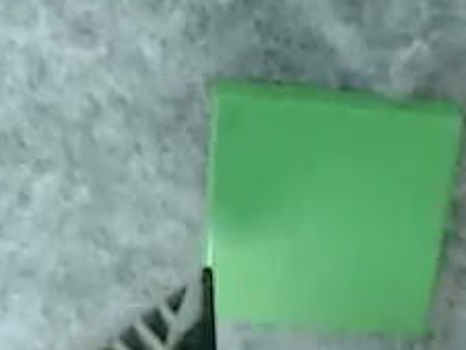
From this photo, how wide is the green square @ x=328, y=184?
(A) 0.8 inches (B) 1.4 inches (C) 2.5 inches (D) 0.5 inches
(B) 1.4 inches

